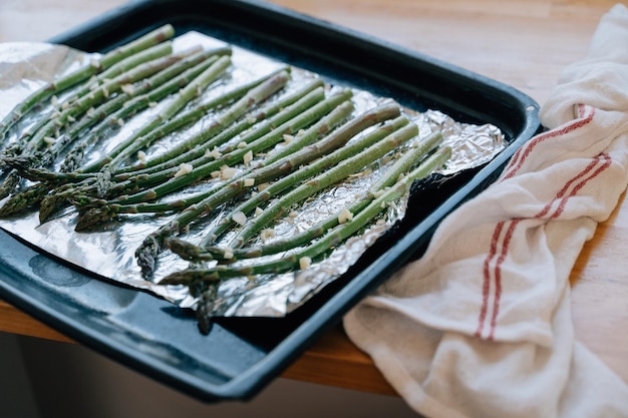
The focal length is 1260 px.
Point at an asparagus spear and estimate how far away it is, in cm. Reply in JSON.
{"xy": [316, 246], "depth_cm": 72.7}
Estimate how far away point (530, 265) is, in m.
0.71
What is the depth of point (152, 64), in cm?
90.2
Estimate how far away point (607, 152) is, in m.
0.79
